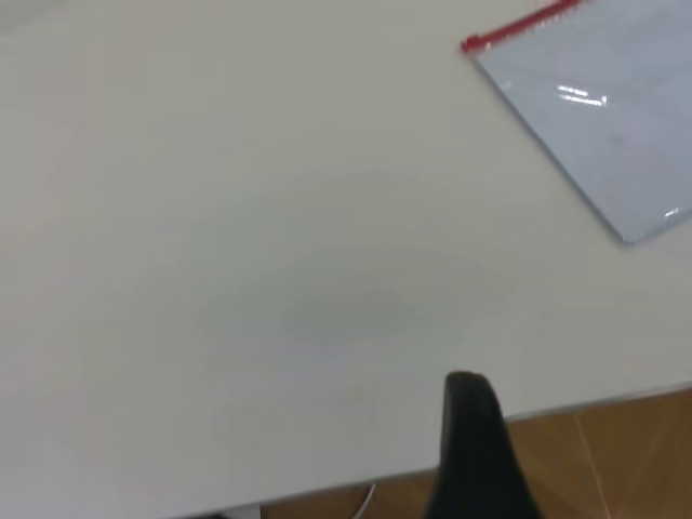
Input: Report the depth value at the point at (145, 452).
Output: Around 45.4 cm.
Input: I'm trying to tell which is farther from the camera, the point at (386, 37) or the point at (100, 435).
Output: That's the point at (386, 37).
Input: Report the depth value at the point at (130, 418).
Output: 46.5 cm.
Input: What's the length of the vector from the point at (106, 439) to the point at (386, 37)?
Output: I get 41.2 cm.
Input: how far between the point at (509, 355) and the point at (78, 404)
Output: Just about 30.7 cm.
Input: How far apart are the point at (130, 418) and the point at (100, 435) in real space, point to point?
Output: 2.2 cm
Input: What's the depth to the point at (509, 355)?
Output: 47.5 cm from the camera.
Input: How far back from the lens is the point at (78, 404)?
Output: Approximately 47.0 cm.
